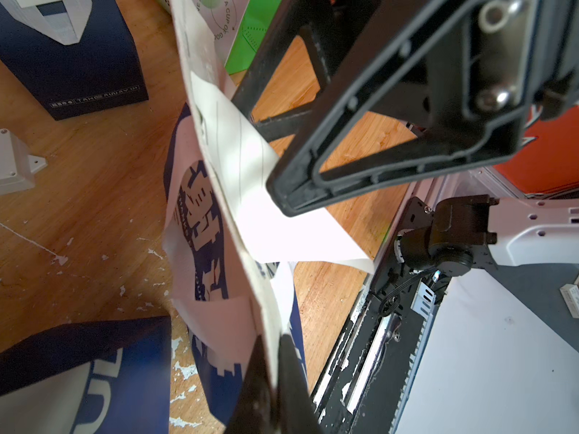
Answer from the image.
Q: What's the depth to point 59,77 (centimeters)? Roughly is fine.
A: about 26 centimeters
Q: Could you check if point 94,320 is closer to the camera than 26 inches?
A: yes
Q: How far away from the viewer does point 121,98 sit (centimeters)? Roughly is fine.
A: about 32 centimeters
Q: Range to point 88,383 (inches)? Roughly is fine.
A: about 5 inches
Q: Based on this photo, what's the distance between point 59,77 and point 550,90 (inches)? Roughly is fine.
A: about 16 inches
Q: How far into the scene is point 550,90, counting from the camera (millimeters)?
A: about 74 millimeters
